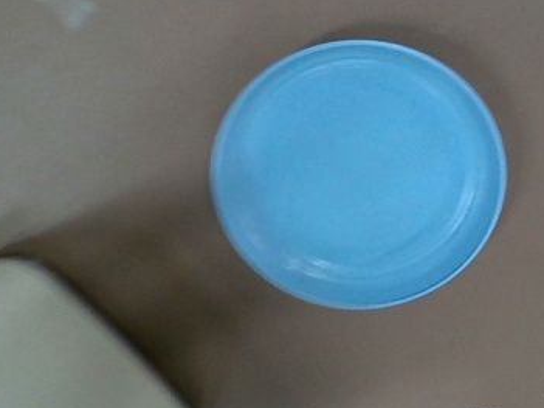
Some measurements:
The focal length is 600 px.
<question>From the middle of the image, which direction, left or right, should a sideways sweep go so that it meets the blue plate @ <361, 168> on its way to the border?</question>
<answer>right</answer>
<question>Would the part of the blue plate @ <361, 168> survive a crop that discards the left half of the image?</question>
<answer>yes</answer>
